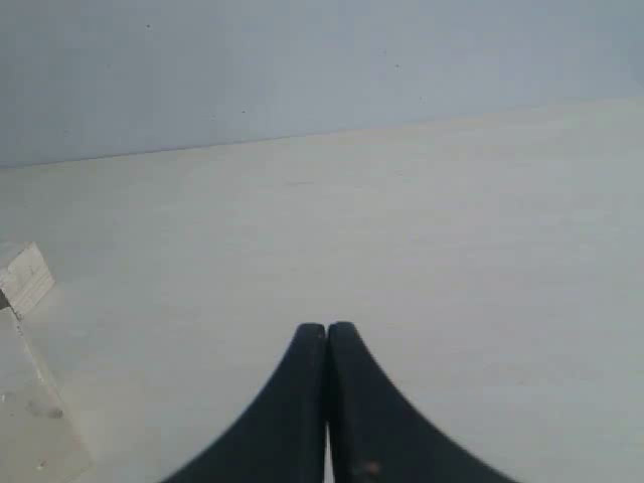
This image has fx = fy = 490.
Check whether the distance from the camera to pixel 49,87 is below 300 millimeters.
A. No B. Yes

A

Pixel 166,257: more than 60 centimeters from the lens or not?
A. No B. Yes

A

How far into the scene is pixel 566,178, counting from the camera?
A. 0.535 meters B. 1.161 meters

A

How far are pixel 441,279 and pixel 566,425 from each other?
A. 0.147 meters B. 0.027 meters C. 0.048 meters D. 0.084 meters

A

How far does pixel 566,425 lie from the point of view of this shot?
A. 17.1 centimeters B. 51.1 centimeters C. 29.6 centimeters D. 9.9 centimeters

C

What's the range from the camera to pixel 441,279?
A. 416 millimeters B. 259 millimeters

A

